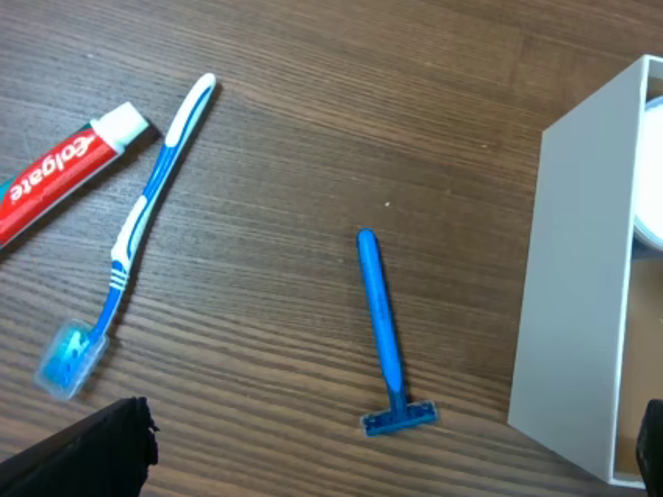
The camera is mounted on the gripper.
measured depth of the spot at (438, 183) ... 30.3cm
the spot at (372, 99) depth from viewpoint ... 30.8cm
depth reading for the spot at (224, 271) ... 29.3cm
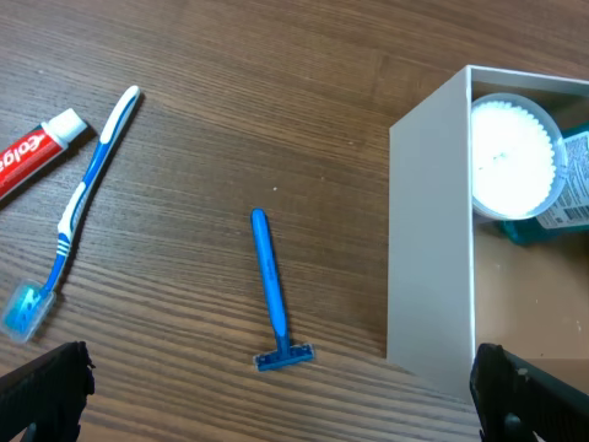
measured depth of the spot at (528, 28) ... 36.7cm
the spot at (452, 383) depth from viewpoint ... 21.8cm
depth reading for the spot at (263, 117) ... 30.7cm
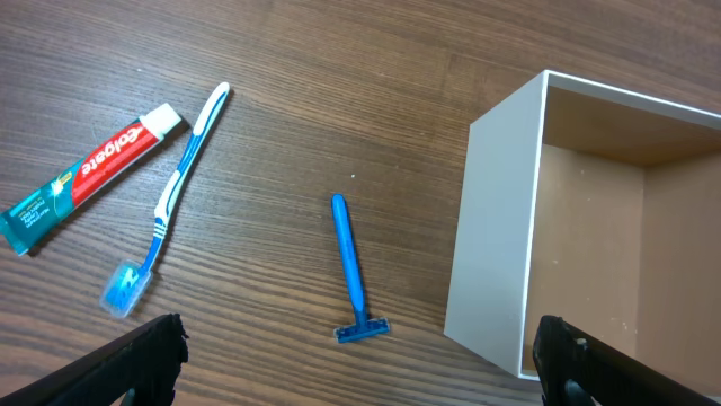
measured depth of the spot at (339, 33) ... 31.8cm
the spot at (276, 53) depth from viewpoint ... 30.7cm
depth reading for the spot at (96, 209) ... 26.8cm
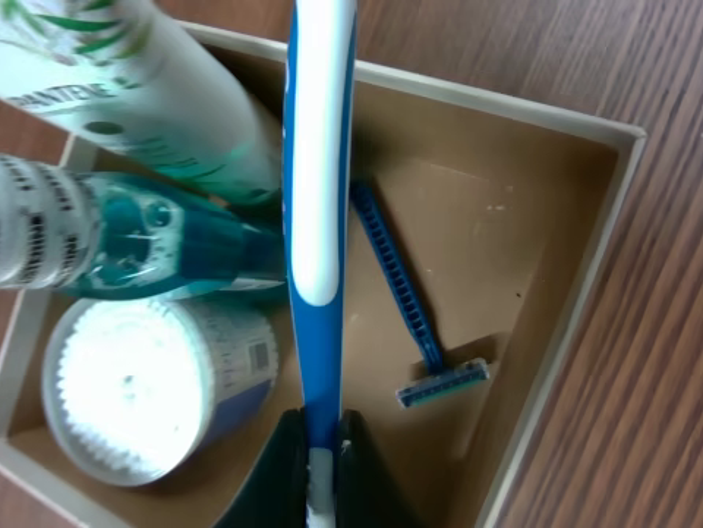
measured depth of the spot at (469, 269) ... 23.5cm
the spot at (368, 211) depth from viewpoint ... 24.5cm
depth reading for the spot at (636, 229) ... 22.0cm
